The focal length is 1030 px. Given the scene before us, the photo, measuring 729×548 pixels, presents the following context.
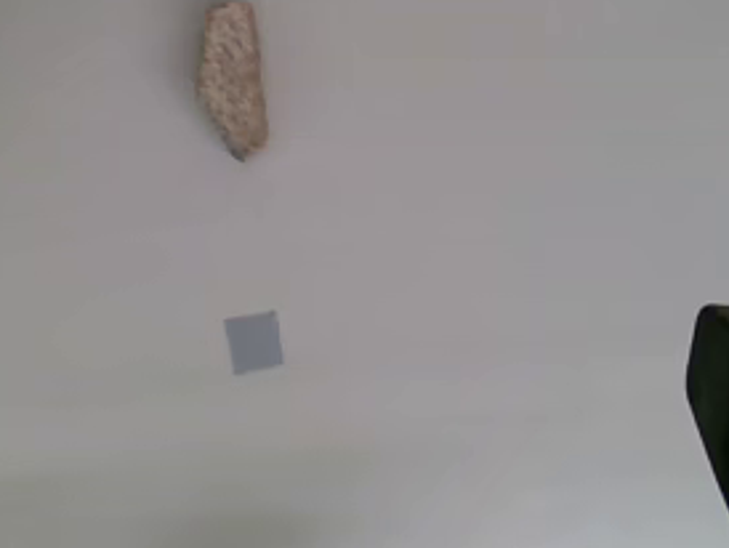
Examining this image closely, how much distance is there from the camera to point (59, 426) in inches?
17.98

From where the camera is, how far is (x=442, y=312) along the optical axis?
0.484m

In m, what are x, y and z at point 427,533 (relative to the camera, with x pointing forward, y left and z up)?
(0.482, -0.027, -0.115)

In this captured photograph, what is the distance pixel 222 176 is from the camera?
46.9cm

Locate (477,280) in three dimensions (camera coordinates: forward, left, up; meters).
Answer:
(0.487, -0.051, -0.002)

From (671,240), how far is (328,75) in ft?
0.578

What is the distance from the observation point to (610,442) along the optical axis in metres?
0.495

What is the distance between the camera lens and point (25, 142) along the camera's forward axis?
45.5 cm

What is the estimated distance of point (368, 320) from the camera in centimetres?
47.9

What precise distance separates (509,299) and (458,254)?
0.031m

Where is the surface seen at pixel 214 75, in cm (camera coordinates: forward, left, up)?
(43.0, 6.3, 8.4)

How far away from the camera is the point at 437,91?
1.593ft

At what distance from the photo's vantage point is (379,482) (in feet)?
1.571

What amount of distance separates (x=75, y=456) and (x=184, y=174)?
135 millimetres

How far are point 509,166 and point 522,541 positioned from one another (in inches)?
6.64

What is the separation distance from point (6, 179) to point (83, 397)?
105mm

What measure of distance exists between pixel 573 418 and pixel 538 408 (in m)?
0.016

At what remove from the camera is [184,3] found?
468 millimetres
